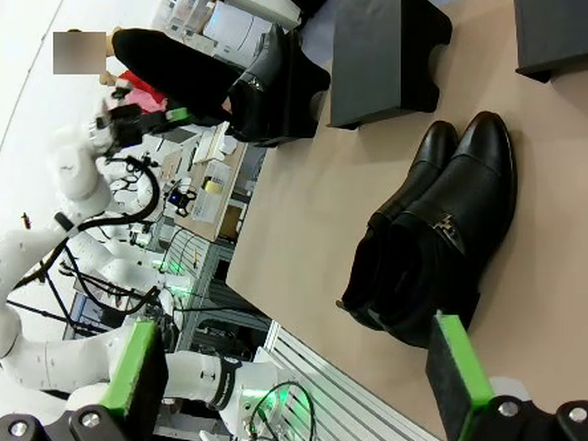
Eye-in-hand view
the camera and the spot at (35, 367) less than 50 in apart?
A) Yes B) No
A
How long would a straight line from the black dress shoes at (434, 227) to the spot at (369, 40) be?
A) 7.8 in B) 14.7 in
B
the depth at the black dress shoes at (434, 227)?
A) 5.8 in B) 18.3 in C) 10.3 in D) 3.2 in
B
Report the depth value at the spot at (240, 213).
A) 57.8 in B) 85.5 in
B
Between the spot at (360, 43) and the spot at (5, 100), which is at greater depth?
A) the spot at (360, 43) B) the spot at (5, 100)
B
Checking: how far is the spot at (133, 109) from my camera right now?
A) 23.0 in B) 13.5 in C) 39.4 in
C
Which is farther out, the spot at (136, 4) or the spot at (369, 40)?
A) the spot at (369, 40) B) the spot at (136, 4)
B
